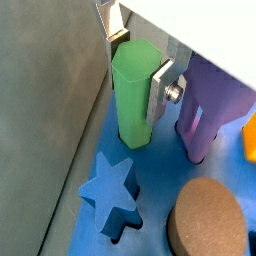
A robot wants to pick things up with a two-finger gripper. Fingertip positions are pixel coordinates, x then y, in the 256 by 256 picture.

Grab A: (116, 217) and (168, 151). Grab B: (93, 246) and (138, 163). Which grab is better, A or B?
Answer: B

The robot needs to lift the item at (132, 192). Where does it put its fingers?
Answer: [[86, 233], [146, 170]]

